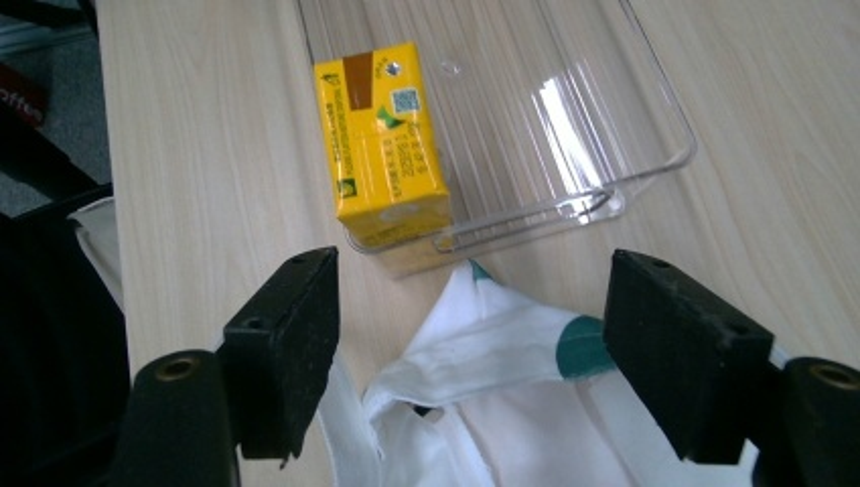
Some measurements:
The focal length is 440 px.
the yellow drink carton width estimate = 1.5 inches
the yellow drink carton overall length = 2.9 inches
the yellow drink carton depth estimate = 6.0 inches
